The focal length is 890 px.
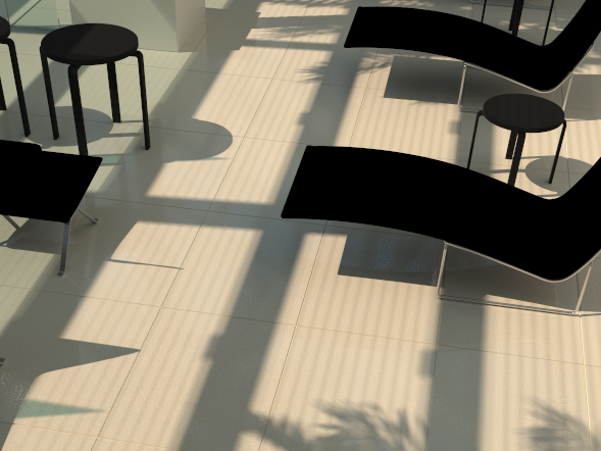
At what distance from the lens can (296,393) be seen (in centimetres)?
471

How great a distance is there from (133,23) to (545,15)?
4.13m

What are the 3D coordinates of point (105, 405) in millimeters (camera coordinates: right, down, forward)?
(-1025, 928, 4565)

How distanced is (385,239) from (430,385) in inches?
57.7

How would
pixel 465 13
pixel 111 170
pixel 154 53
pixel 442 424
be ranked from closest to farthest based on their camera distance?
pixel 442 424, pixel 111 170, pixel 154 53, pixel 465 13

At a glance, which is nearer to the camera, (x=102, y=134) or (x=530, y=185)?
(x=530, y=185)

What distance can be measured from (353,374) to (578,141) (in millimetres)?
3441

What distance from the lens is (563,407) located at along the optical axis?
4.69 m

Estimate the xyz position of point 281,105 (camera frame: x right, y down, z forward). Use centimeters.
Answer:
(-17, -96, 775)

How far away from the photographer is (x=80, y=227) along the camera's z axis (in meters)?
6.05

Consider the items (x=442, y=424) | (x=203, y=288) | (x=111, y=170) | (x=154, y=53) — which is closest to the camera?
(x=442, y=424)

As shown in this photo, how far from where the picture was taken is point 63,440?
14.2 feet

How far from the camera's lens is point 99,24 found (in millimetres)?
6940

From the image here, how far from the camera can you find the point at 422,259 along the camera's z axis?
5.86 meters

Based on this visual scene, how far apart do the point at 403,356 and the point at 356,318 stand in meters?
0.42

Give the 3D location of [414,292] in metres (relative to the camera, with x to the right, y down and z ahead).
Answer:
(0.70, 0.41, 5.55)

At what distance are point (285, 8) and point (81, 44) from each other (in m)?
3.47

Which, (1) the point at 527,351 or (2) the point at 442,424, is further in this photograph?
(1) the point at 527,351

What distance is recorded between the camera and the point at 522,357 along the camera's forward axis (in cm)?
504

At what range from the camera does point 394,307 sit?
17.7 ft

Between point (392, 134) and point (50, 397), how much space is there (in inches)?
149

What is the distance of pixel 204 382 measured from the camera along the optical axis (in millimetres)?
4755

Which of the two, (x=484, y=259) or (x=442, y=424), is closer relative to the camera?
(x=442, y=424)
